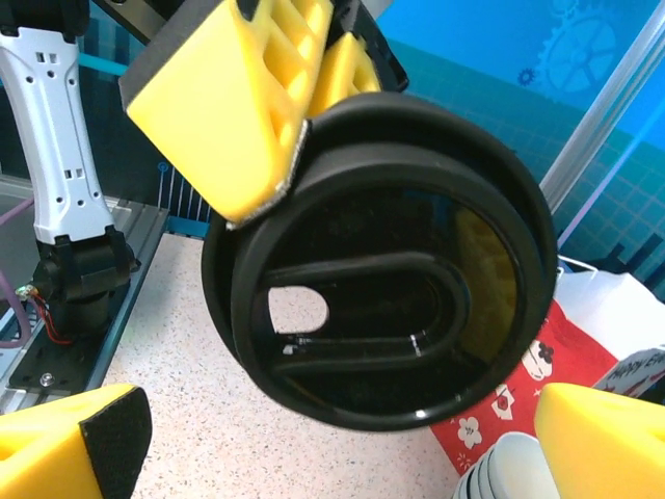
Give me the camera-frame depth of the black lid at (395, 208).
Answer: 0.084 metres
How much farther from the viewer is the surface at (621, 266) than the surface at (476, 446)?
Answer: 0.191 metres
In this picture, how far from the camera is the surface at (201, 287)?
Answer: 0.638 metres
